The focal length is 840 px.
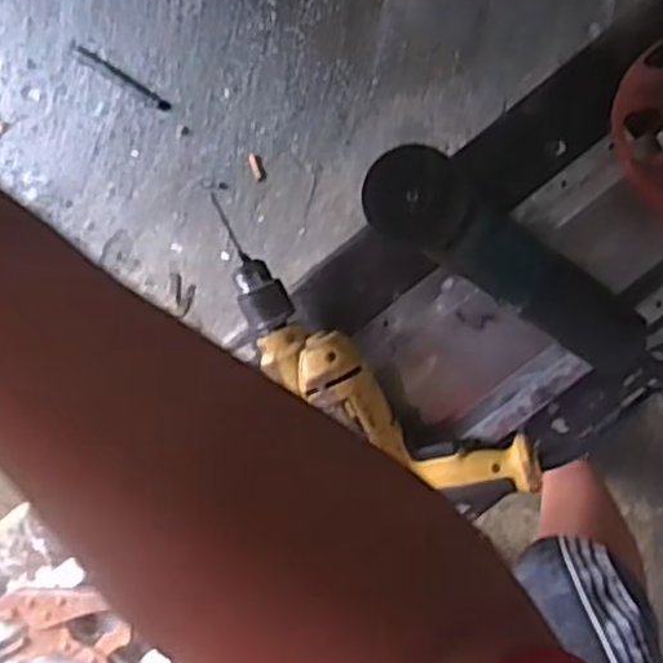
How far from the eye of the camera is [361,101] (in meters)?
1.206

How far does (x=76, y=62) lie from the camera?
1265 millimetres

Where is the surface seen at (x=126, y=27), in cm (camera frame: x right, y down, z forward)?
(-29.5, -44.5, 124.7)

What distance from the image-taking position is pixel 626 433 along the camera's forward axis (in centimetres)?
123.0

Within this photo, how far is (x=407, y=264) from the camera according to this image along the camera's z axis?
29.01 inches

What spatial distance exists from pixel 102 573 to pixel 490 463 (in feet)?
1.474

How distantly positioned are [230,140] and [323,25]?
0.216m

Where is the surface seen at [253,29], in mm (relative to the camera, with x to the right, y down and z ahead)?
(-110, -441, 1215)

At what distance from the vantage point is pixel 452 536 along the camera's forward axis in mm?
300

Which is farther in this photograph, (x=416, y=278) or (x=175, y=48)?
(x=175, y=48)

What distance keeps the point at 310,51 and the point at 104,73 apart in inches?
12.03

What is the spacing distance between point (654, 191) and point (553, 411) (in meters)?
0.225

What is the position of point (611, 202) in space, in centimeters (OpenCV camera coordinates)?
(25.1, -11.6, 71.7)

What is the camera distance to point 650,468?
1.227 meters

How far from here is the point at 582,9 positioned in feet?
3.661

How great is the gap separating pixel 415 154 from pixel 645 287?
0.756 feet

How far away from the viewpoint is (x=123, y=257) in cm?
130.5

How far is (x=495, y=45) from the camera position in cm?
115.0

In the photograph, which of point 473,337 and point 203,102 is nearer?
point 473,337

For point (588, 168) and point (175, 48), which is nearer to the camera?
point (588, 168)

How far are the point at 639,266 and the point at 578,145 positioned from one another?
0.122 meters
